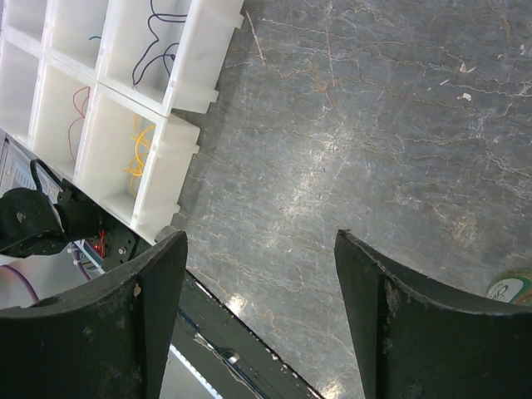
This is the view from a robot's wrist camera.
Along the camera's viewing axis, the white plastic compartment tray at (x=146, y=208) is 15 in out.
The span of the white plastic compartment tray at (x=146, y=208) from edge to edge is 5 in.
